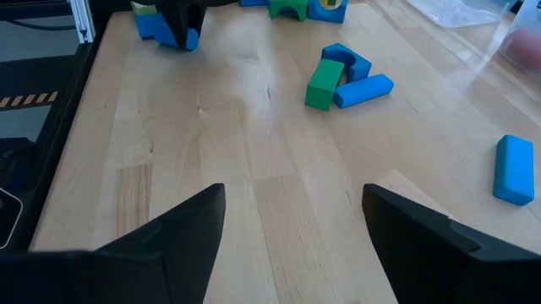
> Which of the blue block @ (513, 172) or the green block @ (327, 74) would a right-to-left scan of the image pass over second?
the green block
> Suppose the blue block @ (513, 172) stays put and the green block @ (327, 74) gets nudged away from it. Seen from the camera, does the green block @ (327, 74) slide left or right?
left
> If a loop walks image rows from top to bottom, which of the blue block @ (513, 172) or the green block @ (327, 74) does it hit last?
the blue block
